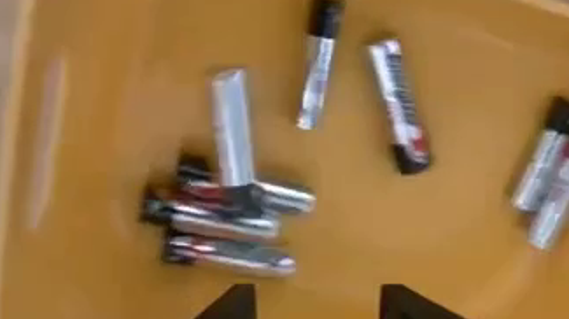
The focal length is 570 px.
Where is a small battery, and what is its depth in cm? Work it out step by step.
Location: (410, 135)
Opposite edges: (385, 41), (417, 172)
Span in pixels = √((417 - 385)² + (172 - 41)²) = 135 px
Actual span ≈ 4.7 cm
Distance = focal length × actual span / span in pixels = 570 × 4.7 / 135 = 19.8 cm
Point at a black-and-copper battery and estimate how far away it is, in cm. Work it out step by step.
Location: (254, 260)
Opposite edges: (163, 246), (295, 265)
Span in pixels = √((295 - 163)² + (265 - 246)²) = 133 px
Actual span ≈ 4.9 cm
Distance = focal length × actual span / span in pixels = 570 × 4.9 / 133 = 21.0 cm
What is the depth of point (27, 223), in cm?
14.5
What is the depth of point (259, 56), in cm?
19.0
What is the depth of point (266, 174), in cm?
20.6
